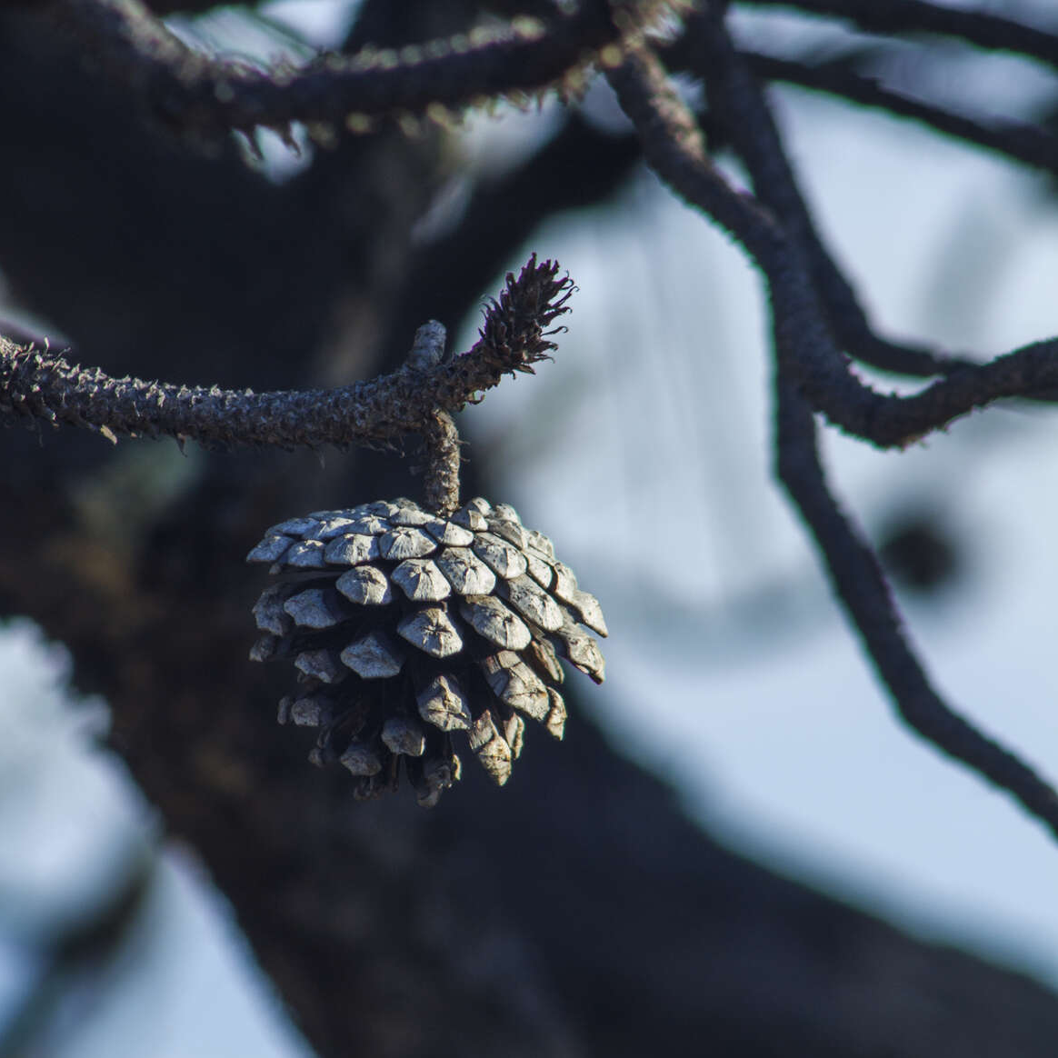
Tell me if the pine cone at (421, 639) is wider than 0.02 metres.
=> Yes.
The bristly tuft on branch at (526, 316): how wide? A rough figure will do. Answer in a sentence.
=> The span of the bristly tuft on branch at (526, 316) from edge to edge is 0.01 metres.
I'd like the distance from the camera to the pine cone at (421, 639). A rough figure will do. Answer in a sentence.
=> The pine cone at (421, 639) has a depth from the camera of 0.32 metres.
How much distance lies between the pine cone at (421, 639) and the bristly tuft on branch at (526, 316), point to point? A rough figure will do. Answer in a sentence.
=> The vector from the pine cone at (421, 639) to the bristly tuft on branch at (526, 316) has a length of 0.06 metres.
